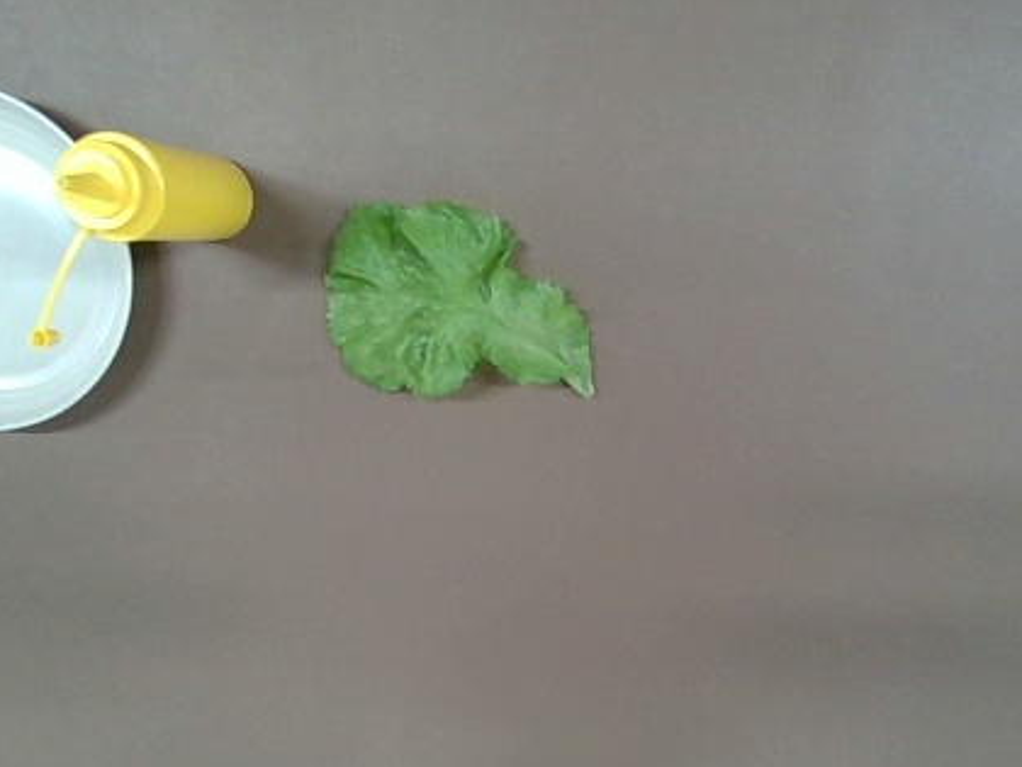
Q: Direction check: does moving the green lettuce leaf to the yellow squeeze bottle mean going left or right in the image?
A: Left.
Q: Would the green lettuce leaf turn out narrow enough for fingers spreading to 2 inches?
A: No.
